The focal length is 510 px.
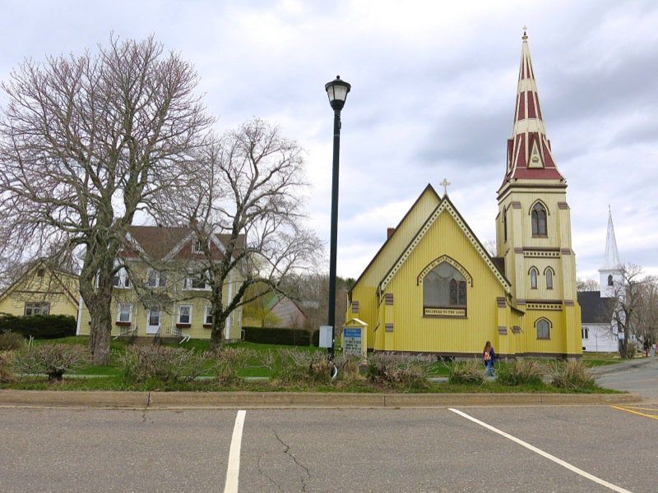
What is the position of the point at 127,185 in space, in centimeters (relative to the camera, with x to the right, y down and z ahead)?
(-773, -235, 1961)

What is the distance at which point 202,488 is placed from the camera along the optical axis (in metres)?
5.41

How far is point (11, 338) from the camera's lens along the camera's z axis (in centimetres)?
2247

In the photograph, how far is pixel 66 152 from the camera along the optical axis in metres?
18.2

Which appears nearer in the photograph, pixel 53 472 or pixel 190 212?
pixel 53 472

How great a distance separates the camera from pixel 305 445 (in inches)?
287

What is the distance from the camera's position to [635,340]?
7100 cm

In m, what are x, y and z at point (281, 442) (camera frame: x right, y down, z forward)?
(-0.69, 2.85, 7.44)

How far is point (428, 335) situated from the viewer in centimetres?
2828

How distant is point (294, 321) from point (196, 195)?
125 feet

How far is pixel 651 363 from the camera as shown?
115 ft

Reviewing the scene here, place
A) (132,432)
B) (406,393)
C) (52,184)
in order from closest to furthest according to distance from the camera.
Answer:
(132,432) → (406,393) → (52,184)

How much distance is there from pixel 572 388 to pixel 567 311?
22.4 metres

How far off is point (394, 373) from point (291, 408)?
8.77 feet

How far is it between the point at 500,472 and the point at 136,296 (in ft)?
70.2

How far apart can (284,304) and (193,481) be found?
190 feet

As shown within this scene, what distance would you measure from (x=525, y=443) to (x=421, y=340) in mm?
20713

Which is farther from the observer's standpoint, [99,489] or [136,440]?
[136,440]

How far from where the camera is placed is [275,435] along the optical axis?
7.83 metres

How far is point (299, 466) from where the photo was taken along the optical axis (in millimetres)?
6309

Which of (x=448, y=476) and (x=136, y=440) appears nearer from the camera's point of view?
(x=448, y=476)

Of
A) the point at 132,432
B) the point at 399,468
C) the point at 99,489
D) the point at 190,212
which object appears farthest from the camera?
the point at 190,212

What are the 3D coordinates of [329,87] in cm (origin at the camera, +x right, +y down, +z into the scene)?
(1, -382, 1230)
